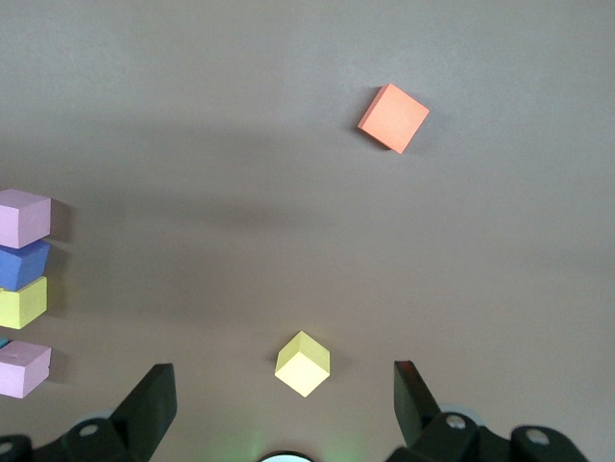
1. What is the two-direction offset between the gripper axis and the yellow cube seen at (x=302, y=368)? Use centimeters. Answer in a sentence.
In the wrist camera view, aligning the jaws with the yellow cube seen at (x=302, y=368) takes a move of 0.3 cm to the right and 19.3 cm down.
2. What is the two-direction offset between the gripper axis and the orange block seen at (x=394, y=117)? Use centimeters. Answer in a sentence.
In the wrist camera view, aligning the jaws with the orange block seen at (x=394, y=117) takes a move of 11.7 cm to the right and 16.4 cm up.
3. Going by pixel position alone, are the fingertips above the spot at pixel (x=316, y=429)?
Yes.
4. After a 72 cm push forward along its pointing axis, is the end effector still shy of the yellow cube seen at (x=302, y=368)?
No.
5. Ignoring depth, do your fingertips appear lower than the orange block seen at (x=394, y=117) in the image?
Yes.
